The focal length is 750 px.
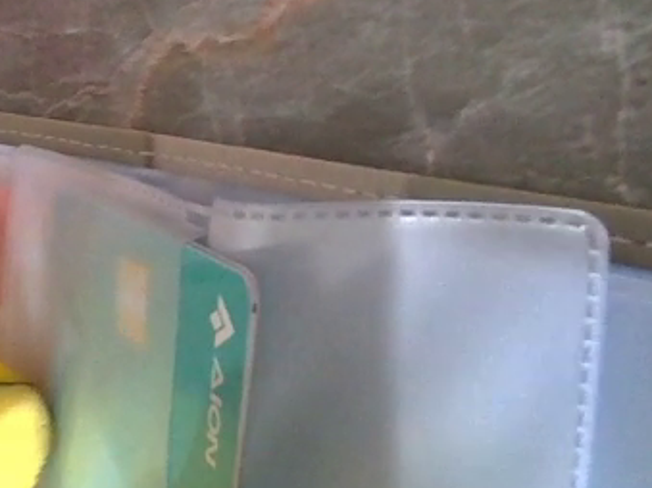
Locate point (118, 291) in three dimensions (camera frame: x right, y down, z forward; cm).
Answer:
(-2.7, 0.6, 9.5)

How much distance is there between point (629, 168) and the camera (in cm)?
7.8

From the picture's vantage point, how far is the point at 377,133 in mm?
92

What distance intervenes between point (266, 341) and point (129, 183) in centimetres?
3.4

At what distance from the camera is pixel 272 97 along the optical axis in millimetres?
100

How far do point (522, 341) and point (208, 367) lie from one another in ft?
0.103

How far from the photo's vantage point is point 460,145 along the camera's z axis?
87 mm

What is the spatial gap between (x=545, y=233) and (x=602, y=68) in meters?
0.018

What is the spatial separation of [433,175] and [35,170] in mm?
65

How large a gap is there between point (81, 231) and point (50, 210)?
1.2 cm

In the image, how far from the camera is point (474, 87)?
86 mm

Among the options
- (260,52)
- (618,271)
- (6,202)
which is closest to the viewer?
(618,271)

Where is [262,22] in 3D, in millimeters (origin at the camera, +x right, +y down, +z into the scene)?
(-9, -29, 100)

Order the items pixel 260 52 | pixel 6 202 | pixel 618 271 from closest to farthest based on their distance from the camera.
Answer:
pixel 618 271
pixel 260 52
pixel 6 202

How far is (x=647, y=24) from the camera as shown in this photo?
7.6 cm

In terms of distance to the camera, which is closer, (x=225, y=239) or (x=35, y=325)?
(x=225, y=239)

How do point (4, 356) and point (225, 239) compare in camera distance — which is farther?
point (4, 356)

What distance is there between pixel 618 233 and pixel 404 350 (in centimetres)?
2.4

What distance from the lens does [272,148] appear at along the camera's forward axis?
10.1 cm

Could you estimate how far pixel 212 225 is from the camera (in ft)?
0.271

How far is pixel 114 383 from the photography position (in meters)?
0.097

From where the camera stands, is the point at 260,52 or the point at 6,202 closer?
the point at 260,52

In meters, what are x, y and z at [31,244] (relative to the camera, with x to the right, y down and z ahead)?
(-0.048, 0.000, 0.118)
